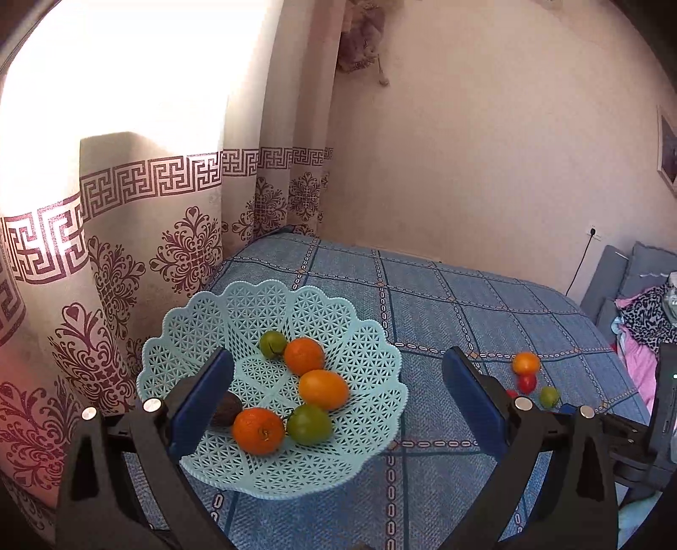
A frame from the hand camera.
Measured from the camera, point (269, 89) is 411 mm away.
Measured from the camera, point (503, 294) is 470 mm away.
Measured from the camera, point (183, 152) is 254 mm away.
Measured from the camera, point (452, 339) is 326 mm away.
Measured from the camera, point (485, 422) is 67 mm away.
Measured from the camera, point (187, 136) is 251 mm away.
